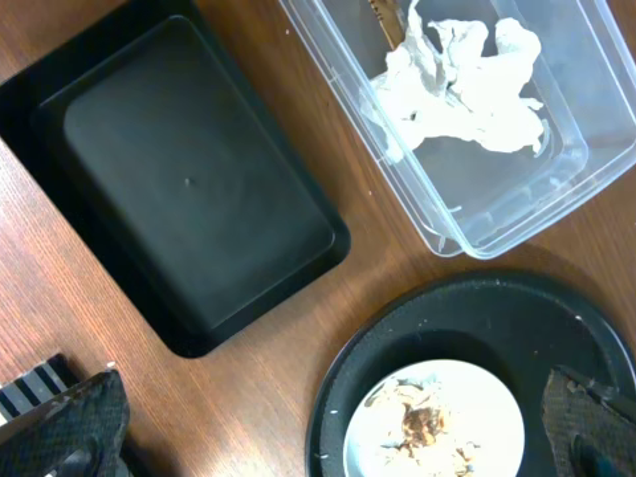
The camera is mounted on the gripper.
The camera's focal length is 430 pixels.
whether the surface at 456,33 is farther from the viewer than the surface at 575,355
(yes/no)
No.
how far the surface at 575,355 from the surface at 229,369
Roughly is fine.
36 cm.
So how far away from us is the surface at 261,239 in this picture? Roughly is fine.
41 cm.
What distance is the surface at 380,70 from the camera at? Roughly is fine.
40 cm.
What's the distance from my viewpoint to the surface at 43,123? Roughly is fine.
39 cm.
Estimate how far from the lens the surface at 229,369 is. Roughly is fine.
42 cm.
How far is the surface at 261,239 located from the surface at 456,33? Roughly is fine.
26 cm.
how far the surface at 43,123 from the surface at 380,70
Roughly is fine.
31 cm.
